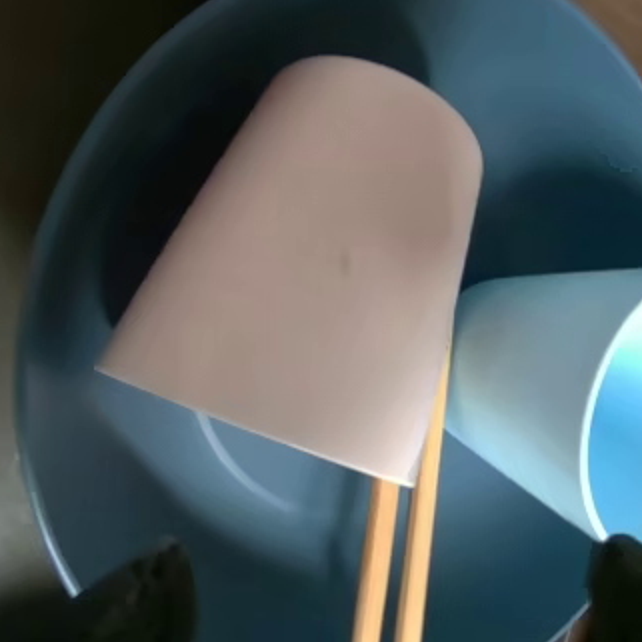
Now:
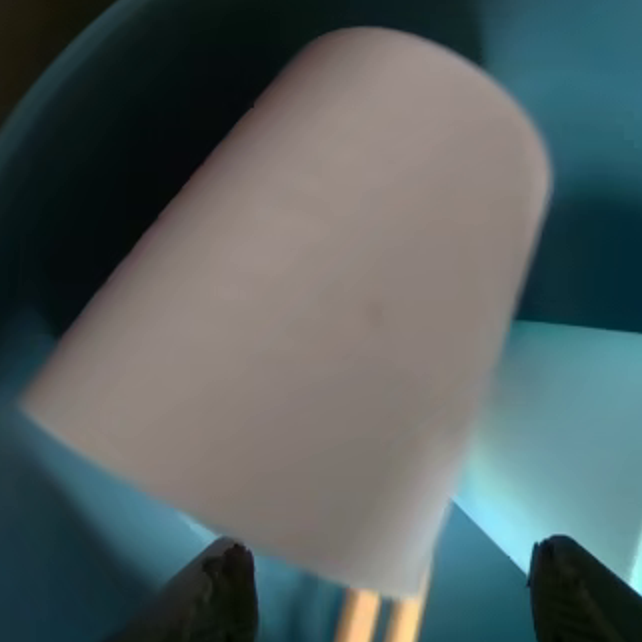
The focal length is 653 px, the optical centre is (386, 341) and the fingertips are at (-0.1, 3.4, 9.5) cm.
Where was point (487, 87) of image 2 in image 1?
[417, 90]
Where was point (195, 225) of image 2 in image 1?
[204, 224]
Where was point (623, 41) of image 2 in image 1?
[536, 35]
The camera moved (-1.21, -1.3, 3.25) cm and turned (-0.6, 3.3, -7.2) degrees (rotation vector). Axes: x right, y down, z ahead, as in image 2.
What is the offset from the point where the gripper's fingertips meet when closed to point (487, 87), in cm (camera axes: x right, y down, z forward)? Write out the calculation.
Match in image 1: (417, 90)
Lens distortion: small
With the camera's turn undone = (417, 90) rotated by (0.6, -3.3, 7.2) degrees = (411, 86)
Disparity in x = 411 - 487 = -76 px
Pixels from centre = 411 - 386 = 25 px
Depth = (focal length · move right - pixels from centre · move ahead) / disparity = (653 · (-1.21) - 25 · 3.25) / (-76) = (-790.13 - 81.25) / (-76) = -871.38 / (-76) = 11.5 cm
Right of the camera = (x - centre x) · depth / focal length = (487 - 386) · 11.5 / 653 = 1.8 cm
Down from the camera = (y - centre y) · depth / focal length = (87 - 341) · 11.5 / 653 = -4.5 cm
Offset = (right, down, depth) - fingertips = (1.8, -4.5, 11.5) - (-0.1, 3.4, 9.5) = (1.9, -7.9, 2.0) cm
Is that point where the fingertips would close? no
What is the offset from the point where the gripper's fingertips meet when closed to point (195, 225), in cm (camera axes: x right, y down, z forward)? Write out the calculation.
Match in image 1: (204, 224)
Lens distortion: small
With the camera's turn undone = (204, 224) rotated by (0.6, -3.3, 7.2) degrees = (179, 190)
Disparity in y = 190 - 225 = -35 px
Pixels from centre = 190 - 341 = -151 px
Depth = (focal length · move down - pixels from centre · move ahead) / disparity = (653 · (-1.3) - (-151) · 3.25) / (-35) = (-848.9 - (-490.75)) / (-35) = -358.15 / (-35) = 10.2 cm
Right of the camera = (x - centre x) · depth / focal length = (195 - 386) · 10.2 / 653 = -3.0 cm
Down from the camera = (y - centre y) · depth / focal length = (225 - 341) · 10.2 / 653 = -1.8 cm
Offset = (right, down, depth) - fingertips = (-3.0, -1.8, 10.2) - (-0.1, 3.4, 9.5) = (-2.9, -5.2, 0.7) cm
Is that point where the fingertips would close? no
